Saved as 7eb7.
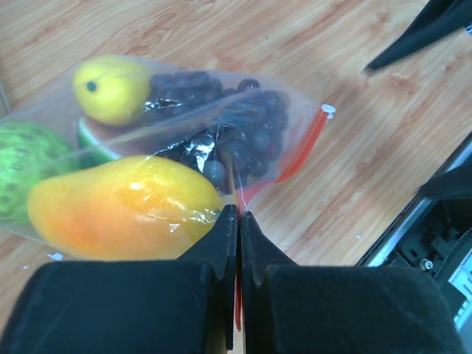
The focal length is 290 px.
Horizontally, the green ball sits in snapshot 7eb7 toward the left.
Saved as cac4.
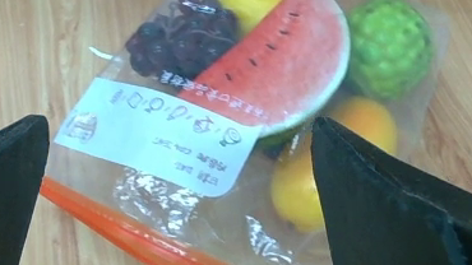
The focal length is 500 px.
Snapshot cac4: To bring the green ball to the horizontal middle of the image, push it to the left.
